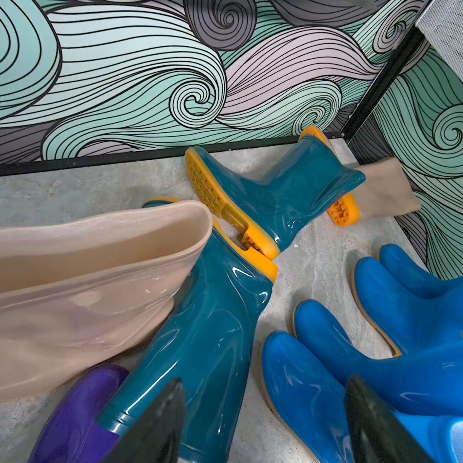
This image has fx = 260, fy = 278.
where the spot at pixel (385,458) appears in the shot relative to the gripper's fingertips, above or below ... Below.
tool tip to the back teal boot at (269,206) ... 39.0 centimetres.
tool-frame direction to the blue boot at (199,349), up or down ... Down.
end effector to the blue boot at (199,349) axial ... 17.5 centimetres.
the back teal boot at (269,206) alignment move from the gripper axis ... Right: 0.6 centimetres / down: 8.0 centimetres.
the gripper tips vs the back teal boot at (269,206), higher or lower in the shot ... Lower.
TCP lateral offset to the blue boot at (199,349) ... Left: 8.5 centimetres.
